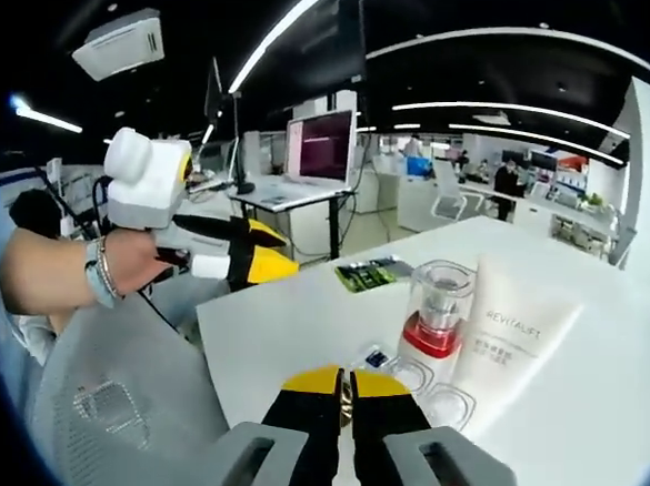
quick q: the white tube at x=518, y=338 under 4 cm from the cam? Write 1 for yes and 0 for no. 0
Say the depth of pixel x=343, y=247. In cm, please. 255.7 cm.
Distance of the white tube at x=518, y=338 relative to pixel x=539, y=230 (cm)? 236.5 cm.
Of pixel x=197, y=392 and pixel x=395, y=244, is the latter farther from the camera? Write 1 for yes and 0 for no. 1
